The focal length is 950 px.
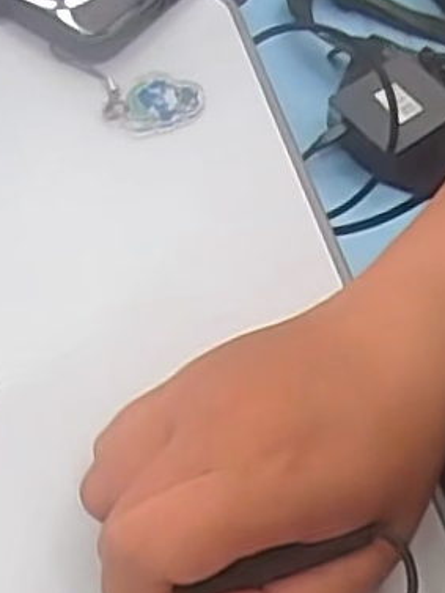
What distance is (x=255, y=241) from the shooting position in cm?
40.9

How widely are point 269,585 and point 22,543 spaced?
0.080 meters

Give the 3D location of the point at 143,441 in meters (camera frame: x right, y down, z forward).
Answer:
(-0.023, 0.041, 0.277)

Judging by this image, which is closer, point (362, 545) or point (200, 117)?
point (362, 545)

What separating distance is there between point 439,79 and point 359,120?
84 mm

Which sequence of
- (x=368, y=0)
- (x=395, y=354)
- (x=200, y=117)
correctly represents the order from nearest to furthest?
1. (x=395, y=354)
2. (x=200, y=117)
3. (x=368, y=0)

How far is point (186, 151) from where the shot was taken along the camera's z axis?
38.9 centimetres

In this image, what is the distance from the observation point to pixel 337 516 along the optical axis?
0.853 feet

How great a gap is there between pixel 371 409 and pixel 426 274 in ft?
0.188

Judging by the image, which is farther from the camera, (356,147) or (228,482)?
(356,147)

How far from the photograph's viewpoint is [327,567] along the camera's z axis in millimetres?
272

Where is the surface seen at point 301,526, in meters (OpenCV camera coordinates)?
(0.020, 0.059, 0.255)

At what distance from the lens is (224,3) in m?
0.422

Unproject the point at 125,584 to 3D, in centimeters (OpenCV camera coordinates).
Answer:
(-2.4, 7.0, 23.9)

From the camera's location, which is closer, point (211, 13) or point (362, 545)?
point (362, 545)

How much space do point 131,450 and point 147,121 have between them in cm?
15.5

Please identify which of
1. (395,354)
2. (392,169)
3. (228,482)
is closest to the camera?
(228,482)

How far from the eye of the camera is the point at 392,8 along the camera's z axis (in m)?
0.809

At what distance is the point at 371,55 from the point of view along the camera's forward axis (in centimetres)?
75.0

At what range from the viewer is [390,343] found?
0.285 metres

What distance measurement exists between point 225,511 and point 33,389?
0.110 meters

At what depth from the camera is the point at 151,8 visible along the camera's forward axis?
40.2cm

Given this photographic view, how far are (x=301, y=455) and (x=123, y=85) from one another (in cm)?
19.4
